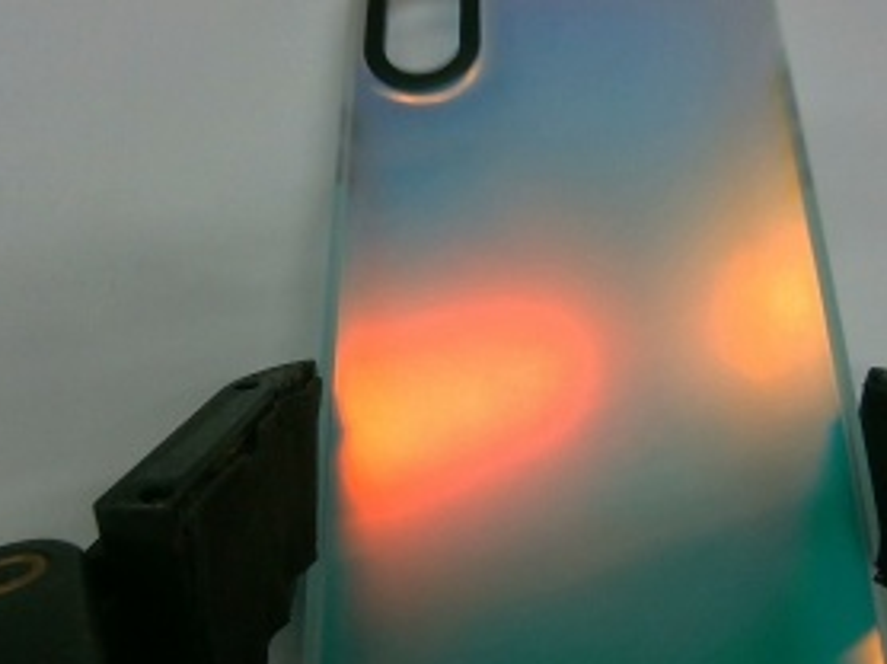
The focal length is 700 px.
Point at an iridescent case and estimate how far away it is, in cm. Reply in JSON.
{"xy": [595, 604], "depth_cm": 8.8}
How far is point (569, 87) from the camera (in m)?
0.110
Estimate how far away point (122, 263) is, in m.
0.114
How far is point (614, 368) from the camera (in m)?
0.097
